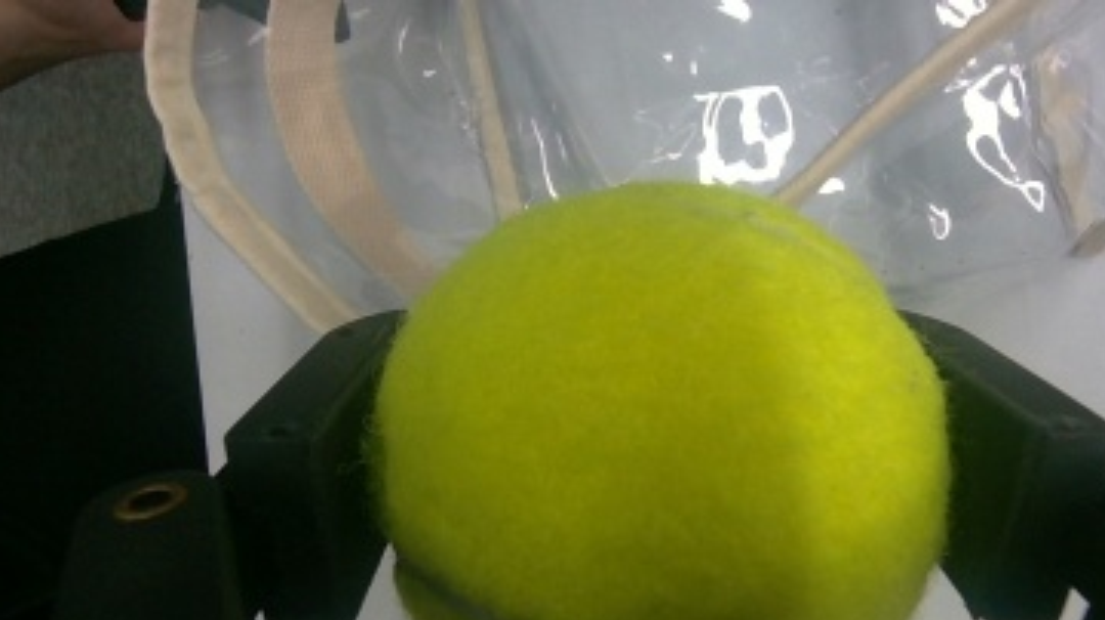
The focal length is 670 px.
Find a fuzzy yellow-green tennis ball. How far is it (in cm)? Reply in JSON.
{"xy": [661, 403], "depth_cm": 6.6}
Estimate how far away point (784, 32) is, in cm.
30.3
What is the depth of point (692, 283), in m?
0.072
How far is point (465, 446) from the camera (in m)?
0.070
